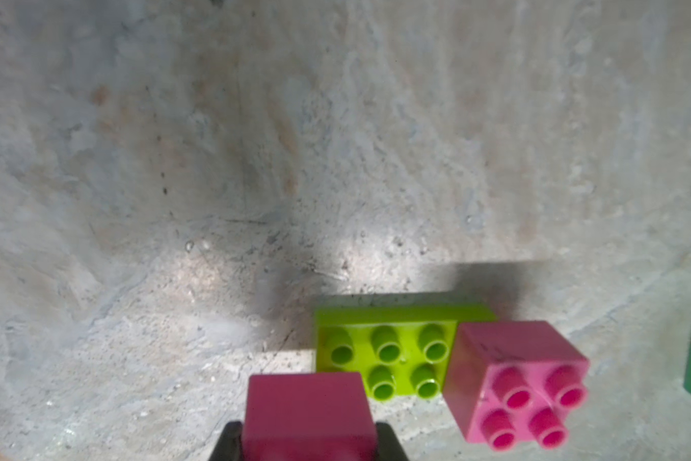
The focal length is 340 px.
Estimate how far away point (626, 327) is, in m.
0.141
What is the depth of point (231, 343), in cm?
12.8
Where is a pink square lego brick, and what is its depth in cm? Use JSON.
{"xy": [517, 370], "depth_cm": 10.6}
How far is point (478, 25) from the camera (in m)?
0.094
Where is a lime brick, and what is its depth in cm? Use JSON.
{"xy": [391, 344], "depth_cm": 12.1}
